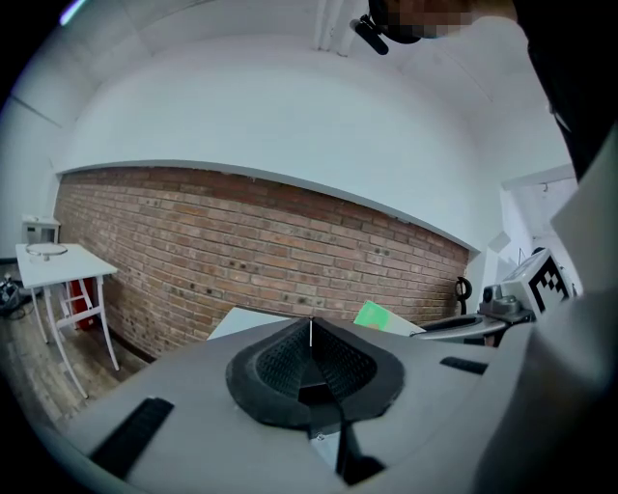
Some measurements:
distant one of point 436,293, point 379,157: point 436,293
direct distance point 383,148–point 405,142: 20.4 cm
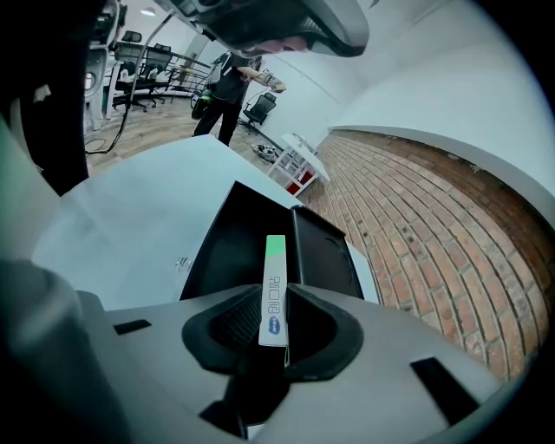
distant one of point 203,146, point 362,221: point 362,221
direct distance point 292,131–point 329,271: 392.9 cm
